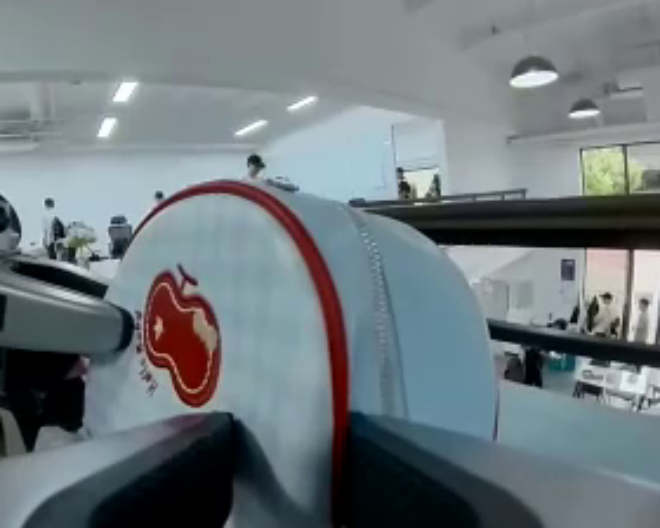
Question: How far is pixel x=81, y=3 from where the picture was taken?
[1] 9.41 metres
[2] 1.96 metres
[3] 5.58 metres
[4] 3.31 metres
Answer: 2

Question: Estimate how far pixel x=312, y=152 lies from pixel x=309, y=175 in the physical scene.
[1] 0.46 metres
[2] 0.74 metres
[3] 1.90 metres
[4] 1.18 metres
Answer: 1

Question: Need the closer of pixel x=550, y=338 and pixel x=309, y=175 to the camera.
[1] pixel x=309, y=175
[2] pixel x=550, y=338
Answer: 2

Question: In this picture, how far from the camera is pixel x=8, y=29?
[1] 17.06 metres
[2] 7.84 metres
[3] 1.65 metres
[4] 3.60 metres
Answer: 3

